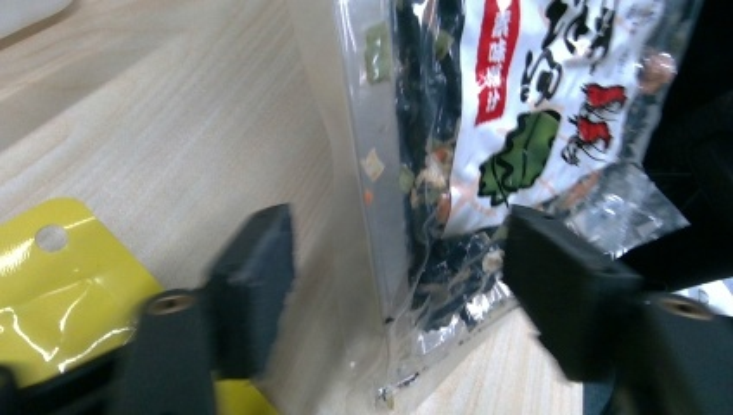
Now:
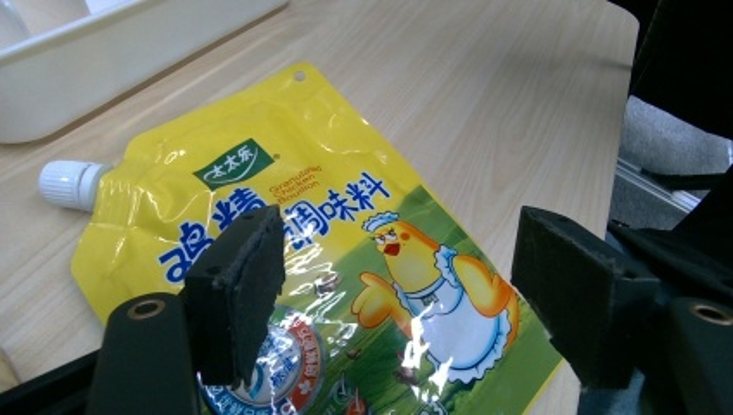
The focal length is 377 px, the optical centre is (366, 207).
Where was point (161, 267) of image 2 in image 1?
out of view
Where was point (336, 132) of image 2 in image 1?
hidden
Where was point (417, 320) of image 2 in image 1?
out of view
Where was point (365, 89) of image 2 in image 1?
[224, 206]
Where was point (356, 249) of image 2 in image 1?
out of view
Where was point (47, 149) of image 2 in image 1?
out of view
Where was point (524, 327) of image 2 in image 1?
out of view
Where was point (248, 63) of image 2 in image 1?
out of view
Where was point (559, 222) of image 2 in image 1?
on the gripper
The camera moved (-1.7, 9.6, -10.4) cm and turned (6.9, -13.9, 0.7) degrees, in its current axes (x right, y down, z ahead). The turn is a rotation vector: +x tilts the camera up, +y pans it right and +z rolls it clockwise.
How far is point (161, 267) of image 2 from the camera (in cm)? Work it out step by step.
Same point in image 1: out of view, so can't triangulate
Estimated depth: about 14.6 cm
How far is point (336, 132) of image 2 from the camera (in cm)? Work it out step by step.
Same point in image 1: hidden, so can't triangulate
Estimated depth: about 20.4 cm
